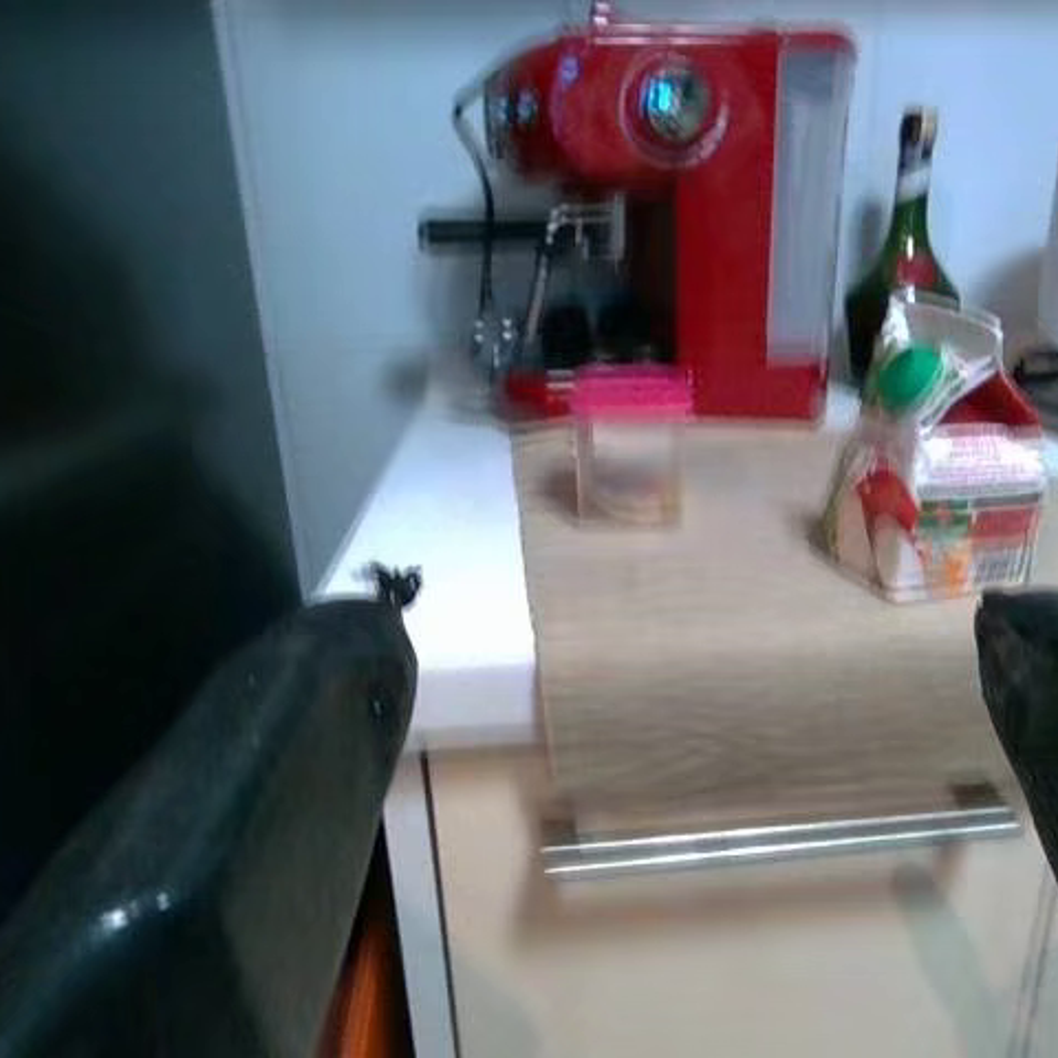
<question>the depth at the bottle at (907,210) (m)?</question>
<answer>Approximately 0.765 m.</answer>
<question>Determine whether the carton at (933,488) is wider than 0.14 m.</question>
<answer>Nope</answer>
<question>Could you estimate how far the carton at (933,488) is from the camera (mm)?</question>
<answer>Around 354 mm.</answer>
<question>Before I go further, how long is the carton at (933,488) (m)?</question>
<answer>It's about 0.123 m long.</answer>
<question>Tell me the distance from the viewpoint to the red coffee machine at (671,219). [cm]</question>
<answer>Maybe 64.5 cm.</answer>
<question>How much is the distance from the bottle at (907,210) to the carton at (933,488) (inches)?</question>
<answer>19.6 in</answer>
